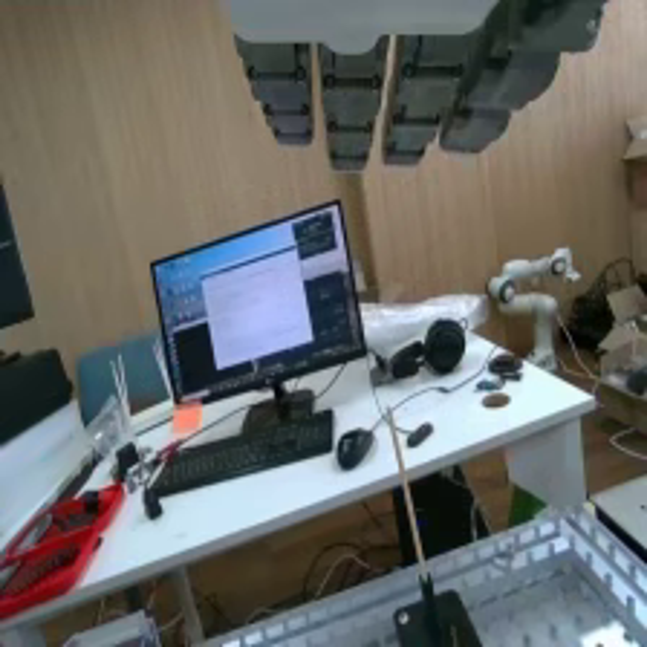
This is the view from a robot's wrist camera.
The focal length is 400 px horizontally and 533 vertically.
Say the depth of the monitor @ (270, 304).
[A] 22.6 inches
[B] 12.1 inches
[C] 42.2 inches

C

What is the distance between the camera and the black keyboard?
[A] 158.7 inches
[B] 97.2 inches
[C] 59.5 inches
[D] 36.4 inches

D

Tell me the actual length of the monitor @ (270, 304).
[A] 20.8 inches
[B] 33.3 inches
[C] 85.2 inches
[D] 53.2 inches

A

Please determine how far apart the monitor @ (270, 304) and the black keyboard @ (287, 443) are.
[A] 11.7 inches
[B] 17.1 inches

A

